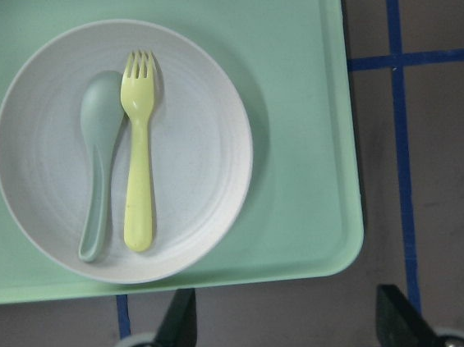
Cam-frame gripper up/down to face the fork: Up
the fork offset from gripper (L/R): 11 cm to the left
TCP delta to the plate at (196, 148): 6 cm to the left, 6 cm up, 16 cm forward
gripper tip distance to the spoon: 21 cm
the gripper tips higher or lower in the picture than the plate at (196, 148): Lower
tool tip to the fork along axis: 15 cm
